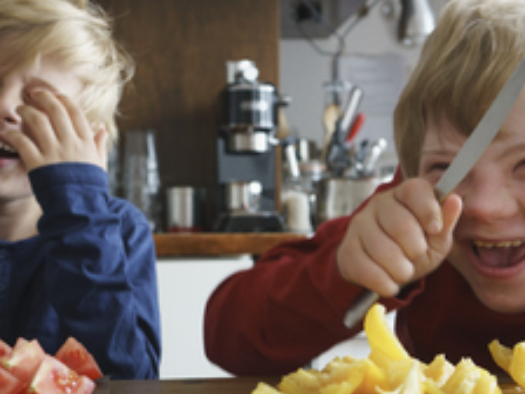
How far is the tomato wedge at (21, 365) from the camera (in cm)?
72.4
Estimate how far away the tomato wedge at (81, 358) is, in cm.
83.4
